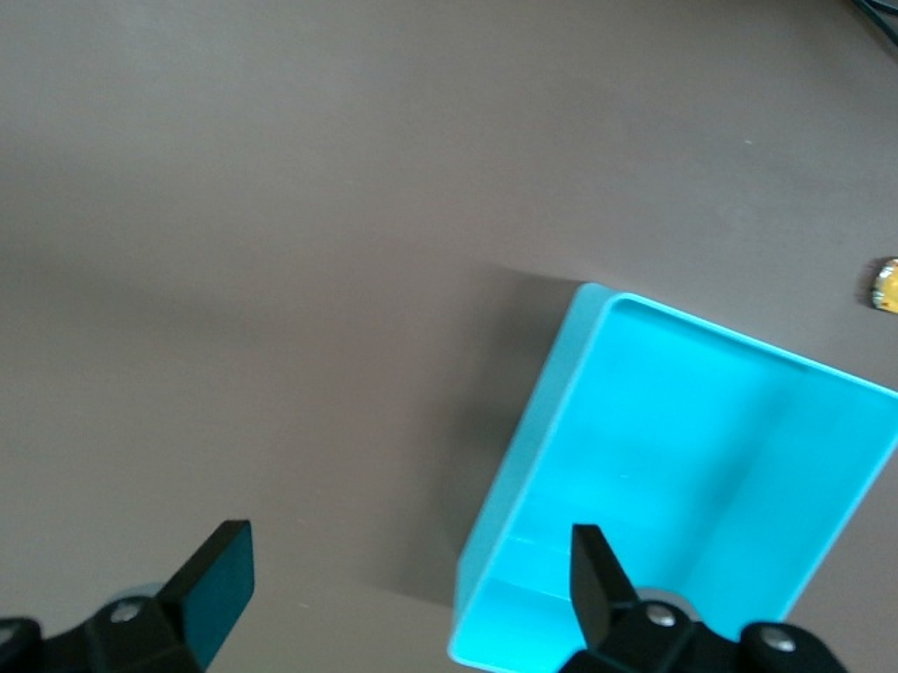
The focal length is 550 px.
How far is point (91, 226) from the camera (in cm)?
42.8
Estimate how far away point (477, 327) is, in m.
0.459
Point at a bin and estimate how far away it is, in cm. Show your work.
Pixel: (526, 436)
Opposite edges: (502, 462), (811, 577)
Span in pixels = sqrt((811 - 502)^2 + (577 - 462)^2) = 330 px
Real span ≈ 25.2 cm
Distance from the camera = focal length * real span / span in pixels = 550 * 25.2 / 330 = 42.0 cm
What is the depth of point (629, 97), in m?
0.412
